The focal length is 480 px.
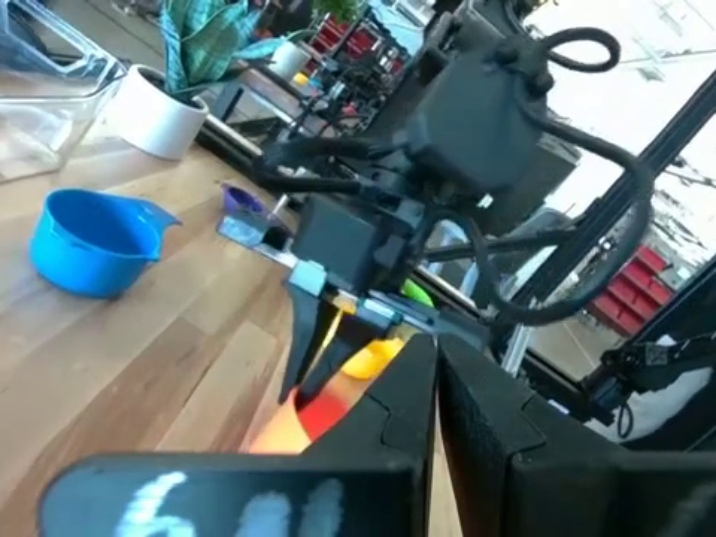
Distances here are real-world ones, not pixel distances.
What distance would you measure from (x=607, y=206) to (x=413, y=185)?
1.866ft

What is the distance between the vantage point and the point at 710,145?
3.840 meters

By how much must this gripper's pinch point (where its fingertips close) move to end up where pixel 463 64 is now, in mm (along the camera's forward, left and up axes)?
(112, -30, 114)

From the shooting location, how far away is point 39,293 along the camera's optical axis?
0.329 meters

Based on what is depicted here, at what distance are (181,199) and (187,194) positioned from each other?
2.4 centimetres

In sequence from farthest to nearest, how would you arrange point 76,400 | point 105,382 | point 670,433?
point 670,433 → point 105,382 → point 76,400

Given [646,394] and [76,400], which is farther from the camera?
[646,394]

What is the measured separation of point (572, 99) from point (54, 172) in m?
4.425

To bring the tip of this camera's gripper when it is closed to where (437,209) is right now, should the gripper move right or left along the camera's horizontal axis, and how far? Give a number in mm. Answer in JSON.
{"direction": "right", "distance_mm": 28}

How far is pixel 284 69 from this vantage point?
1908mm

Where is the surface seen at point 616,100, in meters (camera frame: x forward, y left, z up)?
(3.934, -2.203, 1.430)

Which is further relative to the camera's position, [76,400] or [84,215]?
[84,215]

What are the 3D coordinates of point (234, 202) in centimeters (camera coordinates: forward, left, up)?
(59.7, 14.7, 8.0)

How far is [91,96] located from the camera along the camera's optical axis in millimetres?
422

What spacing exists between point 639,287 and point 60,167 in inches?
176.67

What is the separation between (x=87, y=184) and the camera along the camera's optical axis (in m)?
0.471

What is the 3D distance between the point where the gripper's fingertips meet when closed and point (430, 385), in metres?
0.033

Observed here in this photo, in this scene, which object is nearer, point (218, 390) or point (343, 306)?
point (343, 306)

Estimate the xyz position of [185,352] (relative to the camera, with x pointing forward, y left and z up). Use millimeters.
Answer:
(364, 125, -62)

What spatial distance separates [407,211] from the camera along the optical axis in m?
0.281

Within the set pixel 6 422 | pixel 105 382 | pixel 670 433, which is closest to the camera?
pixel 6 422

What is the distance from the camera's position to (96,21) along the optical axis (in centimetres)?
347.5

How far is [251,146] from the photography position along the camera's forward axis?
0.832 meters

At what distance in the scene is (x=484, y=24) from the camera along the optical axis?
0.306 meters

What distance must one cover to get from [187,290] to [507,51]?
32.3 centimetres

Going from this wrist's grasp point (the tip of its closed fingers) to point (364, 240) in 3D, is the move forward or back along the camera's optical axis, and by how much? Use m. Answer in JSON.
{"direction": "forward", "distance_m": 0.129}

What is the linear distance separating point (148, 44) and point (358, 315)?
4109mm
